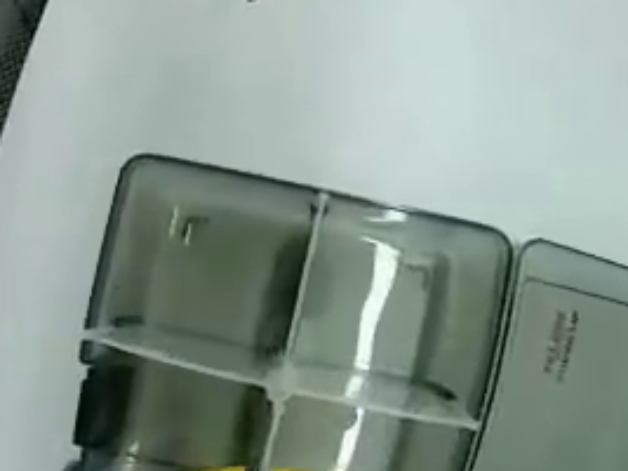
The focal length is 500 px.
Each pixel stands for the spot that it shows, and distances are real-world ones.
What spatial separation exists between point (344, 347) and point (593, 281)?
0.095 metres

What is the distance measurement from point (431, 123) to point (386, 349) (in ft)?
0.290

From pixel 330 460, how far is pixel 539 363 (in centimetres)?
8.3

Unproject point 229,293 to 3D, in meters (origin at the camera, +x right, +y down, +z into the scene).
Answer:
(-0.030, 0.021, 0.178)

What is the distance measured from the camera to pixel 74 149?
0.182 metres

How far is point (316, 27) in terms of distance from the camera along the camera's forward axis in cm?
19.3

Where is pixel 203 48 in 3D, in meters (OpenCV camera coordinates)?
(-0.043, -0.077, 0.190)

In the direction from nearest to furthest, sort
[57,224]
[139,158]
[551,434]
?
[139,158]
[551,434]
[57,224]

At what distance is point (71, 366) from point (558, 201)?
207 millimetres

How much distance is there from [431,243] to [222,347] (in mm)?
85

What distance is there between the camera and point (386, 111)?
0.190m

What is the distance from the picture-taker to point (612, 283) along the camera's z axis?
15.9 centimetres

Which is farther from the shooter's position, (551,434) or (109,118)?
(109,118)

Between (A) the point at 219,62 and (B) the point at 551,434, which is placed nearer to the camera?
(B) the point at 551,434

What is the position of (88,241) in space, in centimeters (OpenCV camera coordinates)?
(-8.7, 0.2, 17.8)

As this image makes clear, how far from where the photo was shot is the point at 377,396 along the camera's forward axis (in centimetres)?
14.6

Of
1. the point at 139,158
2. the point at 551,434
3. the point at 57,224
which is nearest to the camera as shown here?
the point at 139,158

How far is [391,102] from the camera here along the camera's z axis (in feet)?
0.626

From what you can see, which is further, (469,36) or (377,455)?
(469,36)

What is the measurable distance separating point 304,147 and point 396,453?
120 mm

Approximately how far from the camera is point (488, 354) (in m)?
0.143

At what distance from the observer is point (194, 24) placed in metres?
0.191

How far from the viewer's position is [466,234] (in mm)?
144
